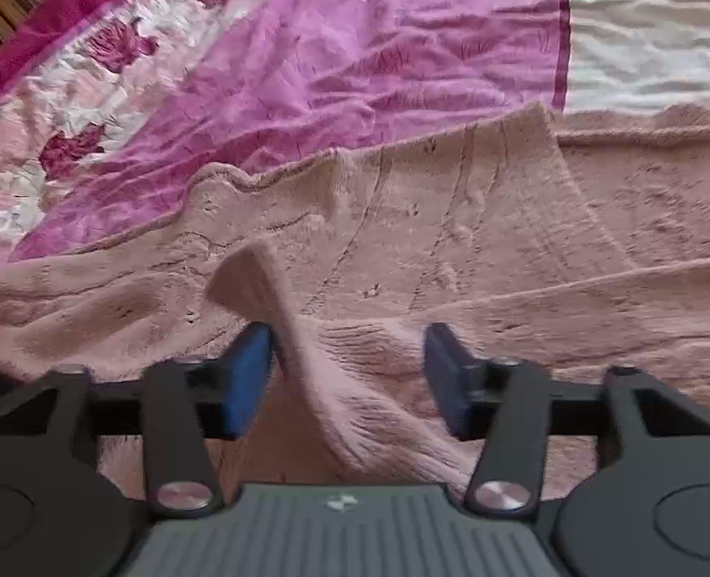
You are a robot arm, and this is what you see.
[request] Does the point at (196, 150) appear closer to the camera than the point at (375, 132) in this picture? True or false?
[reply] False.
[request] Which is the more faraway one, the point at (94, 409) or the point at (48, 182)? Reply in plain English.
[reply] Comparing the point at (94, 409) with the point at (48, 182), the object at greater depth is the point at (48, 182).
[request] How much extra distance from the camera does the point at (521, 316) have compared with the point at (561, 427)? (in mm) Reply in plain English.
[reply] Along the depth axis, the point at (521, 316) lies beyond the point at (561, 427) by 124 mm.
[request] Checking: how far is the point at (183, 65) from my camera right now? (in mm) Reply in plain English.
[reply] The point at (183, 65) sits 585 mm from the camera.
